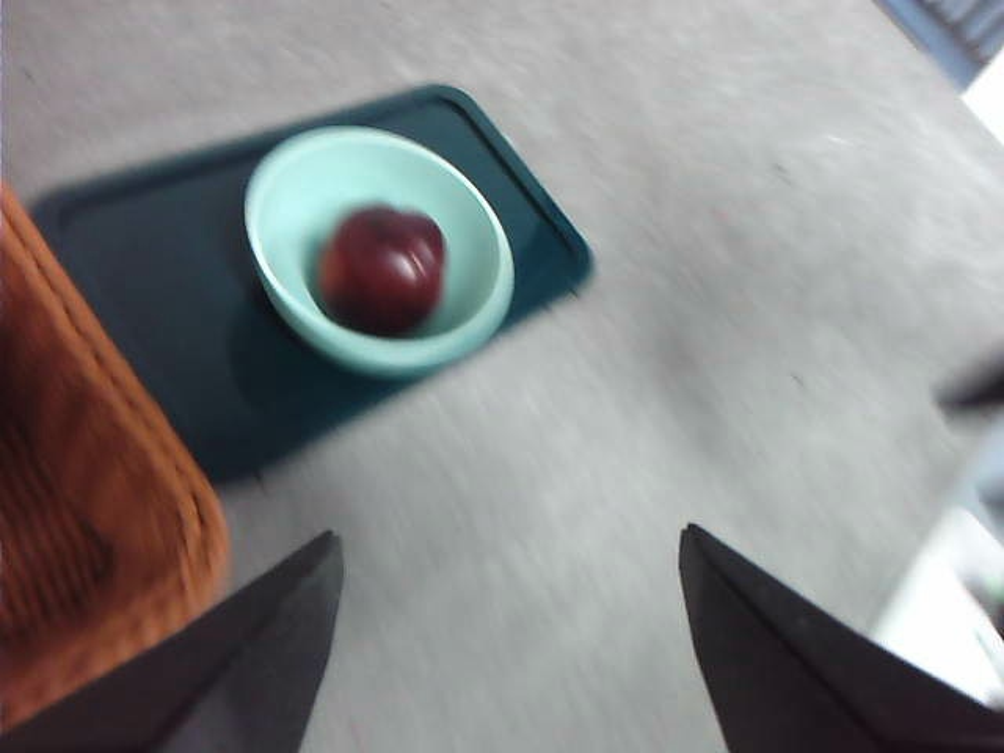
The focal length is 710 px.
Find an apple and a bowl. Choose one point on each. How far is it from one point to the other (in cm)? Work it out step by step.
Apple: at (381, 259), depth ≈ 33.3 cm
Bowl: at (325, 173), depth ≈ 35.6 cm
Gap in the image plane ≈ 5.7 cm
Depth gap = 35.6 - 33.3 = 2.3 cm
Distance = sqrt(gap in the image plane^2 + depth gap^2) = sqrt(5.7^2 + 2.3^2) = 6.1 cm
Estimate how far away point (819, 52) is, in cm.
69.8
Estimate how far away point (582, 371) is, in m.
0.416
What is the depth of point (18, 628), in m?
0.254
